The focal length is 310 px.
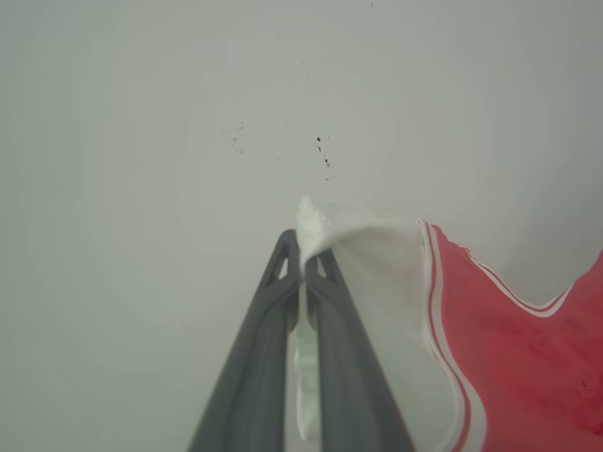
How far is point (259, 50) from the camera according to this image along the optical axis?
1.125ft

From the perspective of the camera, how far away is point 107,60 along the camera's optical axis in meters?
0.317

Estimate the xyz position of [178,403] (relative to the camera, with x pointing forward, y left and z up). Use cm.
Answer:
(38.2, 15.0, -21.8)

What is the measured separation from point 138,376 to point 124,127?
0.287 meters

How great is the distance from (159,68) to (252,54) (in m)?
0.102

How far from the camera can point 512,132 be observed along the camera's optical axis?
42.1cm

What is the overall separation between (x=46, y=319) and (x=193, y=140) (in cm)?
25.5

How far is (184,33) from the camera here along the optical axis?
0.325 meters

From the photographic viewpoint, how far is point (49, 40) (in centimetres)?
30.3

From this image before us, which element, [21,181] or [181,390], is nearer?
[21,181]

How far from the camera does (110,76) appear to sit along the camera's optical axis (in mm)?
320

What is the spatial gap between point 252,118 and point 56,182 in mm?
219

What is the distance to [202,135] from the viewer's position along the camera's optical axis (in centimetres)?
35.0

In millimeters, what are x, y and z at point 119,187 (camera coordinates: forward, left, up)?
(339, 199, 42)

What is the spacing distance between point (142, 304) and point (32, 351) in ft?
0.414

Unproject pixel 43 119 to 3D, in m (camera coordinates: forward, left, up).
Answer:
(0.315, 0.267, 0.110)

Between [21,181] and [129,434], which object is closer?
[21,181]

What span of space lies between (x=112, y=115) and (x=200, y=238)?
0.531ft

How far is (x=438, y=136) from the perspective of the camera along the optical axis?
0.410 meters

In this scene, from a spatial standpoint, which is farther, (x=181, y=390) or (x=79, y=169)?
(x=181, y=390)

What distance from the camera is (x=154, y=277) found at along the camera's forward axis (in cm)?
36.2
